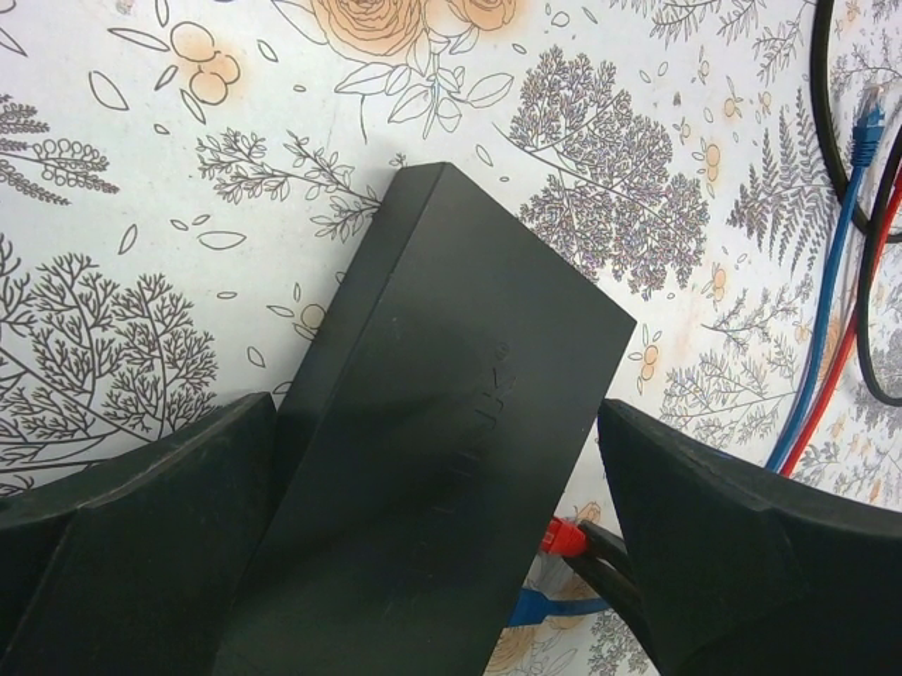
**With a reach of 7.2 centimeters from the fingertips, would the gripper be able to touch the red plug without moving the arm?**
Nope

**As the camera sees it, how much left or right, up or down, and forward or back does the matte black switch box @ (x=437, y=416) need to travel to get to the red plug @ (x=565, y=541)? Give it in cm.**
5.0 to the right, then 5.7 down, then 6.1 forward

